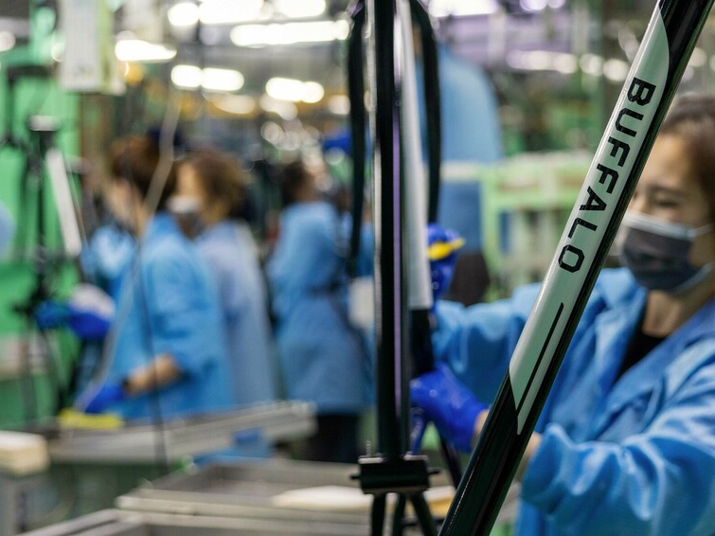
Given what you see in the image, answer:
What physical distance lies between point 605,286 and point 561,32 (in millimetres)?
4276

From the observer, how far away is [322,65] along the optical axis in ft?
21.8

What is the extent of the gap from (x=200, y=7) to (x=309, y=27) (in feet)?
10.9

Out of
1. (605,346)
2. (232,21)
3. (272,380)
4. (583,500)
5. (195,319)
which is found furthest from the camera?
(232,21)

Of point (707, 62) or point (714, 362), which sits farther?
point (707, 62)

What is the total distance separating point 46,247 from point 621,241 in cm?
349

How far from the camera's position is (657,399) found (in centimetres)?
179

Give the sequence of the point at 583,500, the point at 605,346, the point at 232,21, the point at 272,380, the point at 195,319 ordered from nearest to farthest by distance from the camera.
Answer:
the point at 583,500, the point at 605,346, the point at 195,319, the point at 272,380, the point at 232,21

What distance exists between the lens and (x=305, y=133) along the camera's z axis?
23.0 ft

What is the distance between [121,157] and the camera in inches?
169

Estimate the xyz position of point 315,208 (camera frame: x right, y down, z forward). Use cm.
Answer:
(-17, -25, 537)

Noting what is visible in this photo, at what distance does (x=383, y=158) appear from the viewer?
149cm

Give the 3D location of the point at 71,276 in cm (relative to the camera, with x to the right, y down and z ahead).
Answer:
(-159, 4, 711)

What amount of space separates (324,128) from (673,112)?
5150mm

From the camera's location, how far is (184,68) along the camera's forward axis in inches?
222

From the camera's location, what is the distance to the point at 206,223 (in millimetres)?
5118

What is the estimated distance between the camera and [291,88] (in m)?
6.98

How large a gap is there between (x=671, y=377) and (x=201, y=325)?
2.91m

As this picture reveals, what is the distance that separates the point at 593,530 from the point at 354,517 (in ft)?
3.42

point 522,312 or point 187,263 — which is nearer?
point 522,312

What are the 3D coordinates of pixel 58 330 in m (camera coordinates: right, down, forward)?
(-1.24, 0.26, 5.28)

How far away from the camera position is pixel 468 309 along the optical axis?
6.88 feet

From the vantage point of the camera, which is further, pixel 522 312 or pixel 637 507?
pixel 522 312
